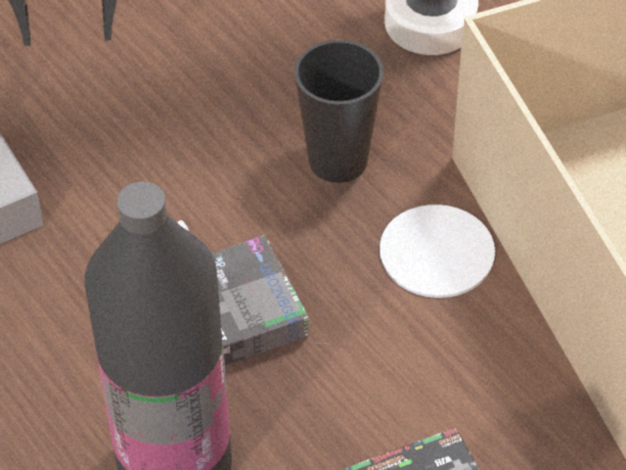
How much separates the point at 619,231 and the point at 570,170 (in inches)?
2.99

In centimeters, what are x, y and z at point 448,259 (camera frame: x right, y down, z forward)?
(11.2, 2.1, 146.4)

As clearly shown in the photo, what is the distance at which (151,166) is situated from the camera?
153.6 centimetres

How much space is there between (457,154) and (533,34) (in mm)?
133

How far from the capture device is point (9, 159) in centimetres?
148.0

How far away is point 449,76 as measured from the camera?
160.1cm

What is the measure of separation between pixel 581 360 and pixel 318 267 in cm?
23.4

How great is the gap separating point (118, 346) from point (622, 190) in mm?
537

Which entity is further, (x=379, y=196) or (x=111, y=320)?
(x=379, y=196)

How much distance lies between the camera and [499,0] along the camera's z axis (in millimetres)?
1663

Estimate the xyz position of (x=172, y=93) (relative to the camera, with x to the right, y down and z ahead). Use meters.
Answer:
(-0.126, -0.127, 1.590)

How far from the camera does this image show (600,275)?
1.290 m

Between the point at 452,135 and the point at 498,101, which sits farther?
the point at 452,135

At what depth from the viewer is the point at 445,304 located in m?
1.441

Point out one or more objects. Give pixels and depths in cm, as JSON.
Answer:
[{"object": "box", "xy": [256, 301], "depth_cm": 141.0}, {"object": "bottle", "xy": [158, 340], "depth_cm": 115.0}]

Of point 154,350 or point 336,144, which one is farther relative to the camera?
point 336,144

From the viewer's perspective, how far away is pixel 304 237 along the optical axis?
148.5 cm

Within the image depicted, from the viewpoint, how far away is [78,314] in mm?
1437
